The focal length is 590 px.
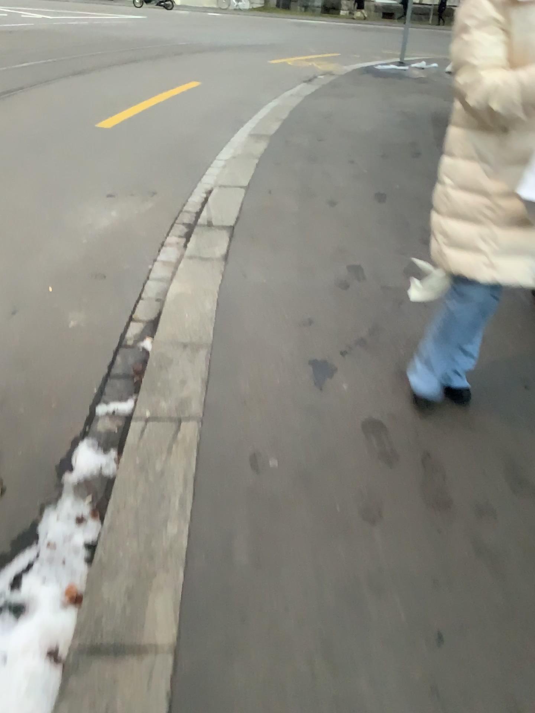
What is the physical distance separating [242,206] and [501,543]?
117 inches

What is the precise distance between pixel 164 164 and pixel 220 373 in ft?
10.3

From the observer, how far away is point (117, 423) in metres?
2.14

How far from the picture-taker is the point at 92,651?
4.37ft

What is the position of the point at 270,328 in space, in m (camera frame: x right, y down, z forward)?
(0.02, -0.09, 2.56)

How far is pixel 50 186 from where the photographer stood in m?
4.27

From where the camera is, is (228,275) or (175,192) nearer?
(228,275)

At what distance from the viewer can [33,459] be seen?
1.97 metres

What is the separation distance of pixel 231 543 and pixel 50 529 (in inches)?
21.6

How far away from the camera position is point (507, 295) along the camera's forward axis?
250cm

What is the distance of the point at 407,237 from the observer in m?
3.60

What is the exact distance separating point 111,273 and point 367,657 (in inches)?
93.9

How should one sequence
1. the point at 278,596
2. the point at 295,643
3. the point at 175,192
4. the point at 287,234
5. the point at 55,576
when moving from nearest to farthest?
the point at 295,643
the point at 278,596
the point at 55,576
the point at 287,234
the point at 175,192

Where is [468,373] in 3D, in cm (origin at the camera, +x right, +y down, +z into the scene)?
(80, 10, 232)

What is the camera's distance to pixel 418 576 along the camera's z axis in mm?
1525

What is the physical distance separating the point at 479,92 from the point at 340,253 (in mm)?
1863

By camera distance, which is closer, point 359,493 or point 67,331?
point 359,493

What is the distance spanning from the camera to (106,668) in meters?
1.30

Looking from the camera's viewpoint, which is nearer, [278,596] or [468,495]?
[278,596]

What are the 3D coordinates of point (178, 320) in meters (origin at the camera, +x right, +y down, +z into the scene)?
(-0.39, -0.13, 2.61)

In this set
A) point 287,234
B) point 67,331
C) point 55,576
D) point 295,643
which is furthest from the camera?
point 287,234

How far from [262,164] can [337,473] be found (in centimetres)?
368

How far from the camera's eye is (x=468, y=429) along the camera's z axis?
6.70 feet
